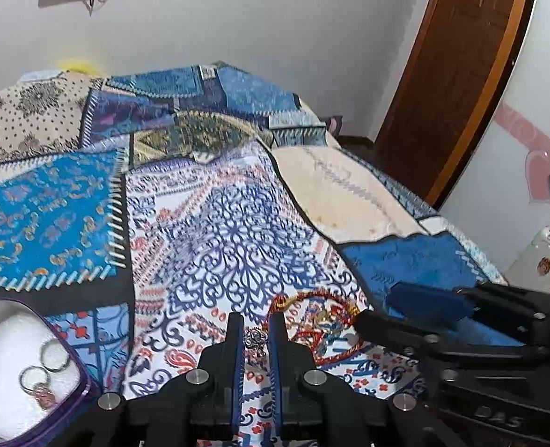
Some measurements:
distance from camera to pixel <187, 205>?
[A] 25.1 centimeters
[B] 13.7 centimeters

A

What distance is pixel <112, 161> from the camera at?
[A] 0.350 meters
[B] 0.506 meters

A

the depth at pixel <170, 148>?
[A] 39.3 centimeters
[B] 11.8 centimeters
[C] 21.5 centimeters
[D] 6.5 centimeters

A

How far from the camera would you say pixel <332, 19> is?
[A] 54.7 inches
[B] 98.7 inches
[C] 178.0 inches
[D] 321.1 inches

A

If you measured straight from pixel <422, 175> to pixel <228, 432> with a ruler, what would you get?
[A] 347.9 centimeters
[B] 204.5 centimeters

B

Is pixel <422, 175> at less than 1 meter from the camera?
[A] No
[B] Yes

A

